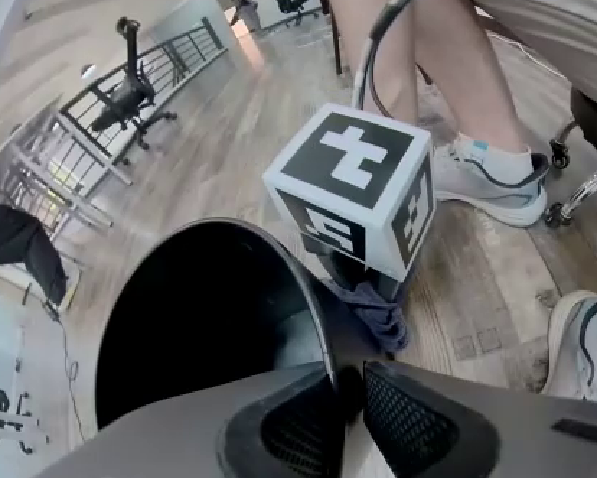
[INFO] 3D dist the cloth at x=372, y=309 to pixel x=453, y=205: 268 millimeters
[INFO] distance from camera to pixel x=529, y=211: 222 millimeters
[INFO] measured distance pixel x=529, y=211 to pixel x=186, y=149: 1381 millimeters
